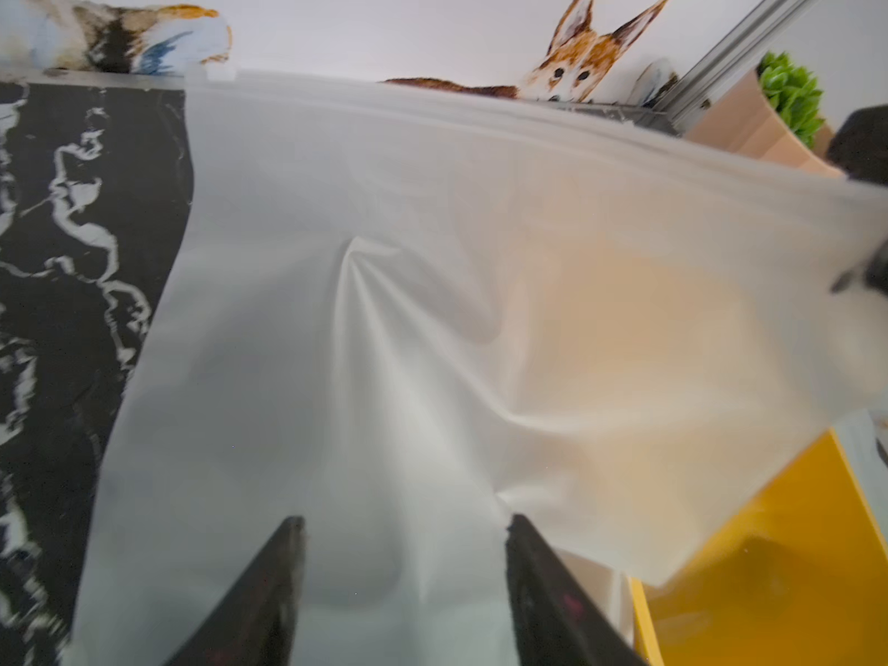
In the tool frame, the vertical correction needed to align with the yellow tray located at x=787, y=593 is 20.9 cm down.
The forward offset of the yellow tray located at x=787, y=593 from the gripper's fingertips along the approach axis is 10.2 cm.
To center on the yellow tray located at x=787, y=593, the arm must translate right.
